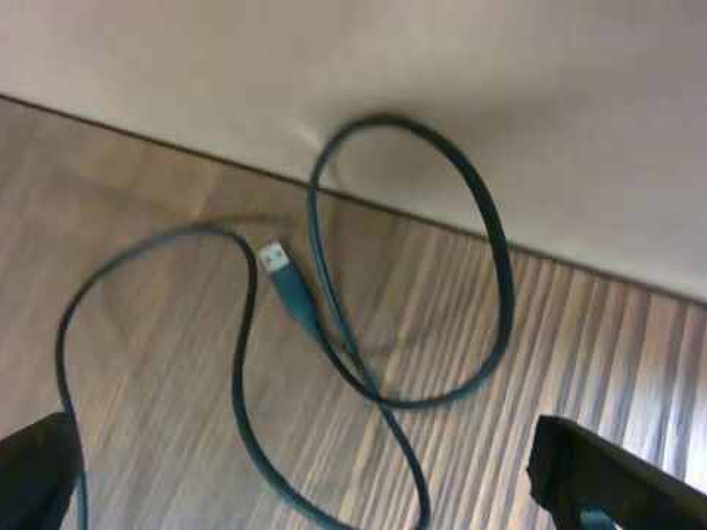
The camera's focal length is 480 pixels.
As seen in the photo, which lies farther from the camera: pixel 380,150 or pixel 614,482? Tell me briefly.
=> pixel 380,150
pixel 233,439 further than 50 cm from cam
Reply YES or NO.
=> NO
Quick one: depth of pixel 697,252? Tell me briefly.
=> 18.2 cm.
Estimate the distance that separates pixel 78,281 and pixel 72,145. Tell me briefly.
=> Looks like 8.5 cm.
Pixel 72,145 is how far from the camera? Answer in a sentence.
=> I'd say 26.8 cm.
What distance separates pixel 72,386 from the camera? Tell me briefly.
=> Maybe 23.4 cm.
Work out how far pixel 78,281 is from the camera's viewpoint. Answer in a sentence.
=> It's roughly 24.8 cm from the lens.
